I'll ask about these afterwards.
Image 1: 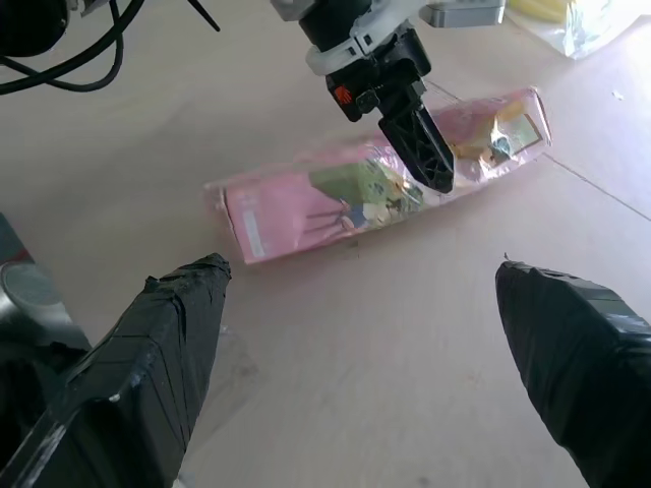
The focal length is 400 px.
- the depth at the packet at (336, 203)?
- 28.3 cm
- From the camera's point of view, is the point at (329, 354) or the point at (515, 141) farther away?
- the point at (515, 141)
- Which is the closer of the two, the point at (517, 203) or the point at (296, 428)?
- the point at (296, 428)
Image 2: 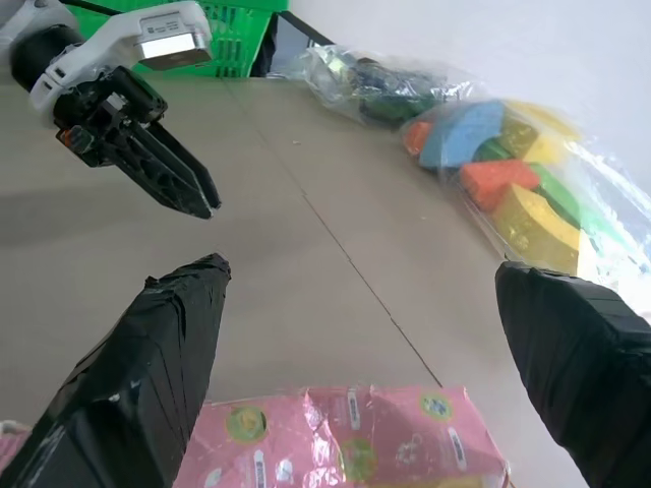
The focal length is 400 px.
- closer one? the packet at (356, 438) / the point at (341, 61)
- the packet at (356, 438)
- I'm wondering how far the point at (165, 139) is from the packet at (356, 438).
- 22.0 cm
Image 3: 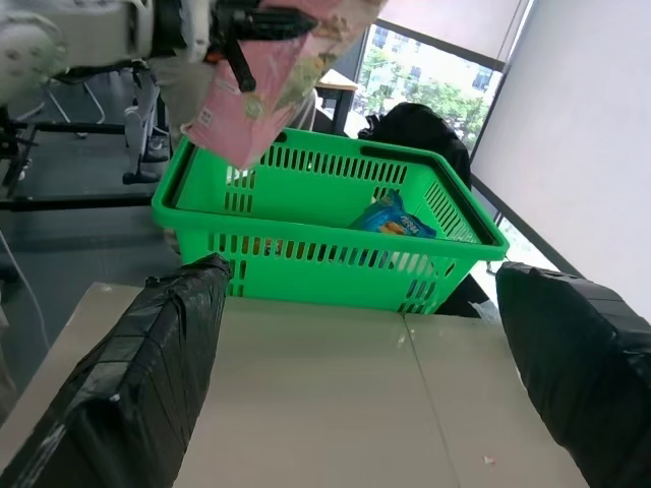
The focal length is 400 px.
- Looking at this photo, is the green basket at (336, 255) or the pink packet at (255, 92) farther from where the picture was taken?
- the green basket
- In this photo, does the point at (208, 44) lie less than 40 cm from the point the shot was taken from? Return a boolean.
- true
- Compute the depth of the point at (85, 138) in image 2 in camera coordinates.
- 23.1 cm
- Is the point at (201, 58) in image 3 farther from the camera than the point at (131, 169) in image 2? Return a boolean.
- true
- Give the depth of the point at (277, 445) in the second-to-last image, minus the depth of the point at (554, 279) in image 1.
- 13.6 cm
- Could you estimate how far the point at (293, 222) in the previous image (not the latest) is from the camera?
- 42.8 cm
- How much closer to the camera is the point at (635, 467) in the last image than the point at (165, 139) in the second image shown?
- 19.8 cm
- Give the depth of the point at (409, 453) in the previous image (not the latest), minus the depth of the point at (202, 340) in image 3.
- 14.7 cm
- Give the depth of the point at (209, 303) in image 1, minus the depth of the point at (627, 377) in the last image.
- 2.8 cm
